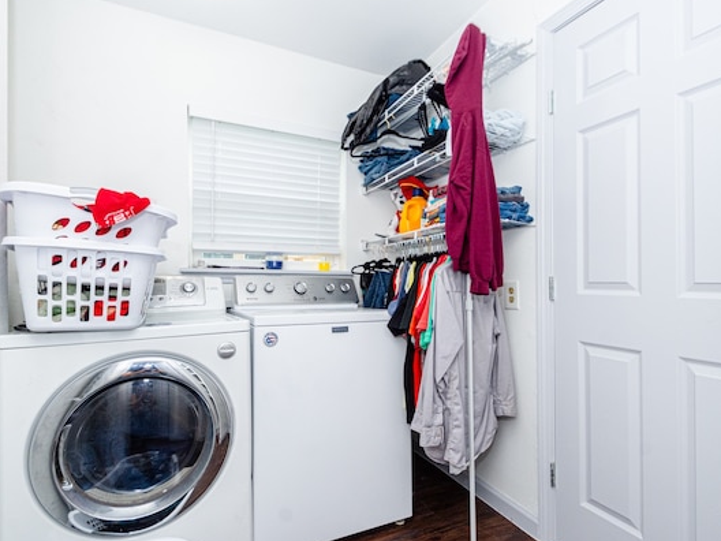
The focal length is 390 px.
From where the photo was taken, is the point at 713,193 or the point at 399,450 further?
the point at 399,450

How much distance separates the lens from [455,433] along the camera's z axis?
5.15ft

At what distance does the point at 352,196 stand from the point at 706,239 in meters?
1.81

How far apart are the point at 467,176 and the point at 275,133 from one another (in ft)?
4.57

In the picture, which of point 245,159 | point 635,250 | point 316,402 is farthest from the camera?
point 245,159

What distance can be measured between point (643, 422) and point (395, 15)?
2123 mm

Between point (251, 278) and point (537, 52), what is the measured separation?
1.68 meters

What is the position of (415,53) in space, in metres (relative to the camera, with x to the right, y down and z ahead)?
(0.34, -1.31, 2.39)

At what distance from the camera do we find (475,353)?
1666mm

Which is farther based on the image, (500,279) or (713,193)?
(500,279)

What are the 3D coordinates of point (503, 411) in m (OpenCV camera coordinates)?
(0.62, 0.62, 1.71)

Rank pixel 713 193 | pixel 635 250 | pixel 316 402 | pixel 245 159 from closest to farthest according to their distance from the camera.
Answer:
pixel 713 193 < pixel 635 250 < pixel 316 402 < pixel 245 159

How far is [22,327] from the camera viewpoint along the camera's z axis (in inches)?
52.6

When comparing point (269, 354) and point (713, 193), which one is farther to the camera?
point (269, 354)

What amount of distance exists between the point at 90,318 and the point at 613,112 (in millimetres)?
1863

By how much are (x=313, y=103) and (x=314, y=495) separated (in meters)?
2.13

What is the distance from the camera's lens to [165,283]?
1.74 meters

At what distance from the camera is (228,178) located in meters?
2.28

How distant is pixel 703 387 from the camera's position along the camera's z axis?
1133mm

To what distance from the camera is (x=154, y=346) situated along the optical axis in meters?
1.33

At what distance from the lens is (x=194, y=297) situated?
177cm

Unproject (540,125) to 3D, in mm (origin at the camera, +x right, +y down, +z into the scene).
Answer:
(757, -612, 1644)

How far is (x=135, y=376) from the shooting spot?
1.30 m
